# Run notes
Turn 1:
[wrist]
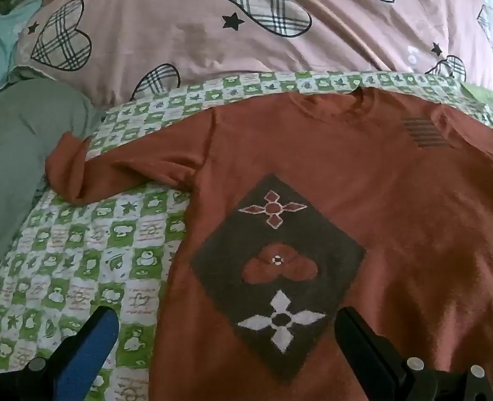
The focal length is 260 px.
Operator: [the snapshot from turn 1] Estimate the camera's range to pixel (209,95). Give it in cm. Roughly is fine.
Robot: roughly 53 centimeters
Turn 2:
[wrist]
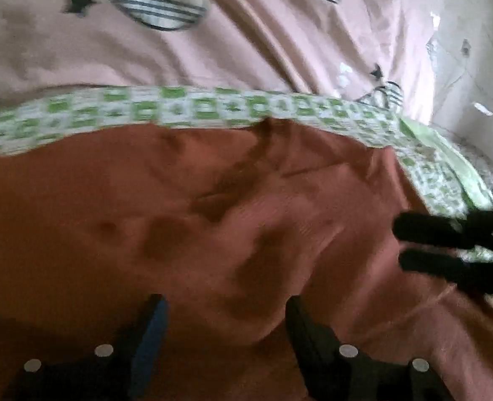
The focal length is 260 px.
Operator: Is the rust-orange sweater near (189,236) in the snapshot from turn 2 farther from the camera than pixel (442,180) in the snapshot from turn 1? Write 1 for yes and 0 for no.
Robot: 0
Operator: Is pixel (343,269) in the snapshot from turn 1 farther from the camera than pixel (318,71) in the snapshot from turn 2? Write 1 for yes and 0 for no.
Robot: 0
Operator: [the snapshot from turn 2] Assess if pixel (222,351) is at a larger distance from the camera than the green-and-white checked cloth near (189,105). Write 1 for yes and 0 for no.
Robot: 0
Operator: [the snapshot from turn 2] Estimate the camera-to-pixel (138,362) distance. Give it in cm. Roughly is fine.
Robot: roughly 7 centimeters
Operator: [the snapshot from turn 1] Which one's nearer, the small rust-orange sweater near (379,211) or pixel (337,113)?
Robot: the small rust-orange sweater near (379,211)
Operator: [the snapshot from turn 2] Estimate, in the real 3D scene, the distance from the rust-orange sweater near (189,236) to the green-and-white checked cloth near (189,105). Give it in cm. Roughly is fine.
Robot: roughly 22 centimeters
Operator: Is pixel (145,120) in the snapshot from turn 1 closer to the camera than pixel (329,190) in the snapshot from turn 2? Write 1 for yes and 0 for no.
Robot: 0
